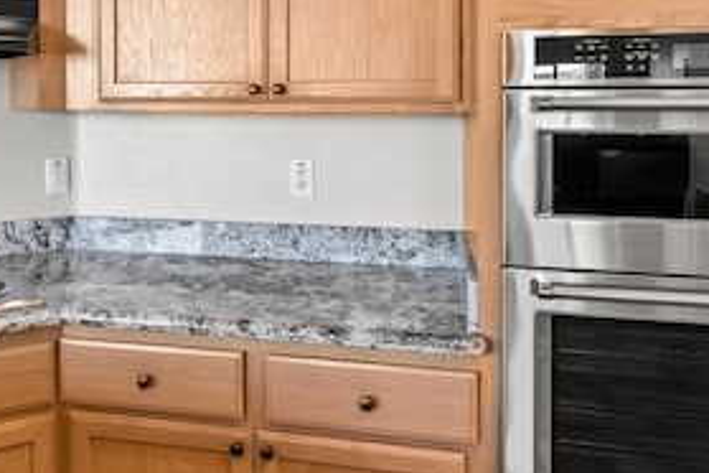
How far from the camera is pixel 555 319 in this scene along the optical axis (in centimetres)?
185

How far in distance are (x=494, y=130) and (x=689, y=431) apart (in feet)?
2.22

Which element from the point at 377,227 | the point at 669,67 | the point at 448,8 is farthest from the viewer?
the point at 377,227

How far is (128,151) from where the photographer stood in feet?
8.98

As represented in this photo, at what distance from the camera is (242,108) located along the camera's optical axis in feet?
7.67

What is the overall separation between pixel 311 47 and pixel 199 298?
70 cm

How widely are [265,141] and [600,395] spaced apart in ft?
4.07

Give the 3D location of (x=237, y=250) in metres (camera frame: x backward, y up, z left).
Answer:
(-2.68, -0.04, 0.36)

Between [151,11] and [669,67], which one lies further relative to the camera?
[151,11]

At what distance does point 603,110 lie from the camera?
5.78 feet

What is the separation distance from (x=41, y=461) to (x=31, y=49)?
1.05 metres

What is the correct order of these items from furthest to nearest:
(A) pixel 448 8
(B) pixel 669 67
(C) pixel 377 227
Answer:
(C) pixel 377 227 → (A) pixel 448 8 → (B) pixel 669 67

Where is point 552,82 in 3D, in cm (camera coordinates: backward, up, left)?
(-178, 31, -39)

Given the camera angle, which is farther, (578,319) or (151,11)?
(151,11)

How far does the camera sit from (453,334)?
1.90m

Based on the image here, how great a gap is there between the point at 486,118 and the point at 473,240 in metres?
0.34

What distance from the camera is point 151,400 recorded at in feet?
6.58

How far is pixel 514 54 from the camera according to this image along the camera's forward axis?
5.87 feet

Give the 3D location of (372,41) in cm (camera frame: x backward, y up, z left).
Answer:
(-222, 49, -4)

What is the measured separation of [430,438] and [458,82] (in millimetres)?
842

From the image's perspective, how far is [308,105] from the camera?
2290 millimetres

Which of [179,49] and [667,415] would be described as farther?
[179,49]

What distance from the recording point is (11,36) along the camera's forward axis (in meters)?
2.17
